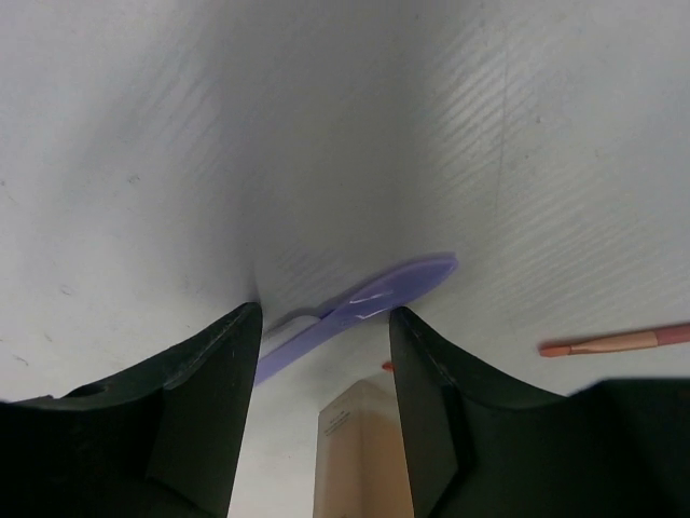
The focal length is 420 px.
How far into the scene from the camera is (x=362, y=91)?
0.337 feet

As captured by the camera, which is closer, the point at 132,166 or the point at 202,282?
the point at 132,166

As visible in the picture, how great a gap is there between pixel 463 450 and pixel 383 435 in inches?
4.02

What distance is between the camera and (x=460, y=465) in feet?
0.21

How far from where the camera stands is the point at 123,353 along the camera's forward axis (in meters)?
0.16

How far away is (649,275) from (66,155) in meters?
0.18

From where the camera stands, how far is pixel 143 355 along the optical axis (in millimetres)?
164

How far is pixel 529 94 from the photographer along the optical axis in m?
0.10

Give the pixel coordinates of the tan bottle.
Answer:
(361, 453)

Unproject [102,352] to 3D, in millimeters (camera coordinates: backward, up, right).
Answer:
(-163, -34, -92)

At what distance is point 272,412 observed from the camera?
18.6 cm

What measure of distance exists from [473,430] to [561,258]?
3.72 inches

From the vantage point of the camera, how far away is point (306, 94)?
0.10 meters

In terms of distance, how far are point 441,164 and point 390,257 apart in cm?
3.3

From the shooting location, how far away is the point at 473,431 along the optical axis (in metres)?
0.06

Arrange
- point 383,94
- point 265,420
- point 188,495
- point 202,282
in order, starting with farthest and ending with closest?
1. point 265,420
2. point 202,282
3. point 383,94
4. point 188,495

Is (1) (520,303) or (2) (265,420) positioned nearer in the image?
(1) (520,303)

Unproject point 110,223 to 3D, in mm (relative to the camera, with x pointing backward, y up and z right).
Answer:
(-127, 13, -70)

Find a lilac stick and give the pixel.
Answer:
[368, 308]
